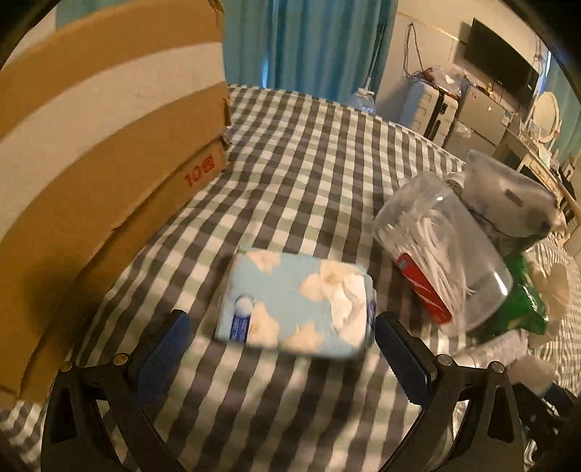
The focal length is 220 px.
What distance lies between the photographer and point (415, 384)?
0.203ft

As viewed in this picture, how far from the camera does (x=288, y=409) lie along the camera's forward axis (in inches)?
3.54

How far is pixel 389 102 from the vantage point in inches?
51.84

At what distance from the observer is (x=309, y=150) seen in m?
0.191

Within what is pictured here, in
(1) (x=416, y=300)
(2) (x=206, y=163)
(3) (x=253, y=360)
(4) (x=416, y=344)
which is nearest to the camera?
(4) (x=416, y=344)

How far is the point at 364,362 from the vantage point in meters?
0.104

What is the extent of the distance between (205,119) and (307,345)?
0.470 feet

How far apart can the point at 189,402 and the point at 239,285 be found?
0.226ft

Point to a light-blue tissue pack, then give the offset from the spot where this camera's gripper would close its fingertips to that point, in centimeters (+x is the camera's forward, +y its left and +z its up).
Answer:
[296,301], offset (-2.5, -0.7, 0.9)

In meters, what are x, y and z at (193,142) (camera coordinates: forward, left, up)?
(0.124, 0.057, 0.067)

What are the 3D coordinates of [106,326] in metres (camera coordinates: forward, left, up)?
(0.100, 0.107, -0.048)

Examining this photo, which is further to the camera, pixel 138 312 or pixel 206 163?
pixel 206 163

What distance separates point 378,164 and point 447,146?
145.7cm

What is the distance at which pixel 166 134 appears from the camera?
10.0 cm

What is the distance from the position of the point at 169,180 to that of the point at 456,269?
7.41 inches

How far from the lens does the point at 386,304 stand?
12.4 cm

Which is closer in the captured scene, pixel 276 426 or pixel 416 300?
pixel 276 426

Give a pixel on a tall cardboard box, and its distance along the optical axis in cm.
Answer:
(98,174), 7.3 cm

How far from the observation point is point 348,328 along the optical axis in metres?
0.099
